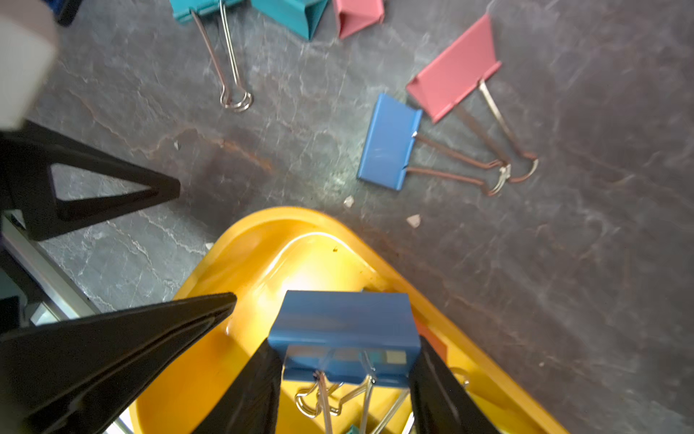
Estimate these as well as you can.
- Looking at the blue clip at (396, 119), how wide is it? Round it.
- 3 centimeters
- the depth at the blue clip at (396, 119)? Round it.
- 15 centimeters
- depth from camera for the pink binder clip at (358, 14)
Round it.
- 16 centimeters
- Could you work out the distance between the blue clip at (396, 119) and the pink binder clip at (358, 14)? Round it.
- 7 centimeters
